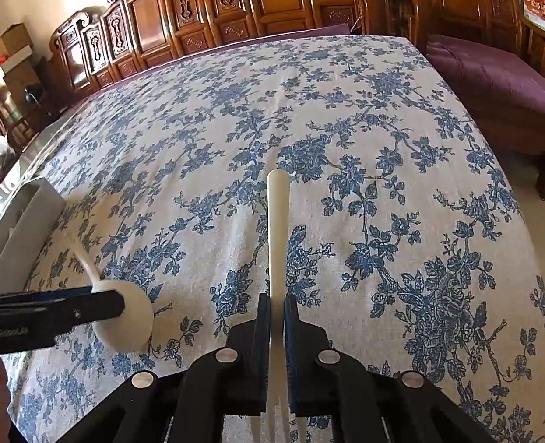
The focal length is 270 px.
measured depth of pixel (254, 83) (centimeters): 38
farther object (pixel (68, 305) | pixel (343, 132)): pixel (343, 132)
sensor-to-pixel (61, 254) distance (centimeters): 25
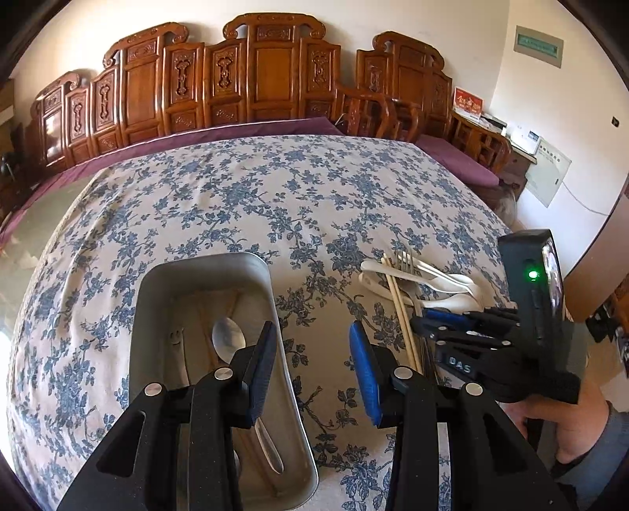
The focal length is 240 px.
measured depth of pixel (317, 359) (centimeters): 21
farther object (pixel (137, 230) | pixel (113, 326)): pixel (137, 230)
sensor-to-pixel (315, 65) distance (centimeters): 93
